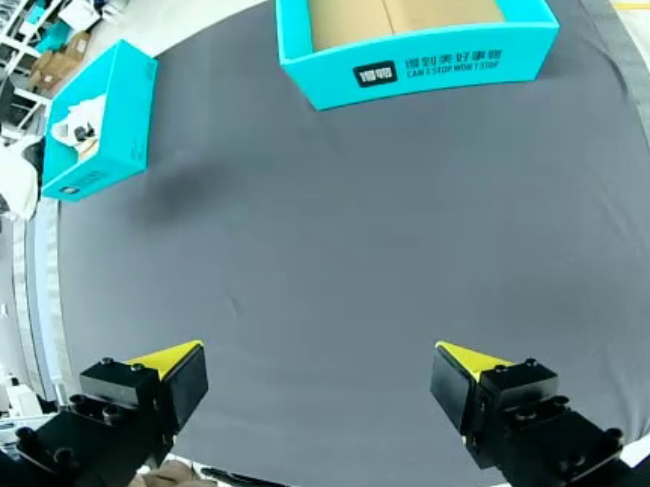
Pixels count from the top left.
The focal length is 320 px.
What's the distance from my viewpoint to the point at (166, 472)?

approx. 1.348 m

From where the camera sits, does the point at (512, 326) lie nearer than the point at (101, 140)?

yes

Say whether the point at (281, 454) is located less than 0.2 m from the camera that shot this.

no

